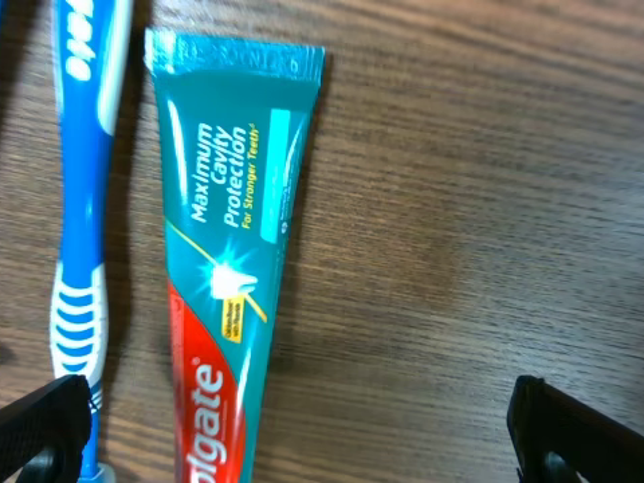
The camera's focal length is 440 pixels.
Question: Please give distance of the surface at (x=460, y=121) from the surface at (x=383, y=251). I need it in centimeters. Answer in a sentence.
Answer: They're about 3.4 centimeters apart.

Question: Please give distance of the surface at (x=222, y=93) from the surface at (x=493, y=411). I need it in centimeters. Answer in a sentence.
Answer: They're about 11.0 centimeters apart.

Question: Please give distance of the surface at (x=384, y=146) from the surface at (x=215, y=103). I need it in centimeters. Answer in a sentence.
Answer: They're about 3.7 centimeters apart.

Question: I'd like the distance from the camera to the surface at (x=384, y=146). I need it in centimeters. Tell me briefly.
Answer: 9.6 centimeters from the camera.

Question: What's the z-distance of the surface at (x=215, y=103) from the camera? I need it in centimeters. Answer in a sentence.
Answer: It's about 8.5 centimeters away.

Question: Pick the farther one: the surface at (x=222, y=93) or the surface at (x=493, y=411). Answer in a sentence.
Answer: I'd go with the surface at (x=493, y=411).

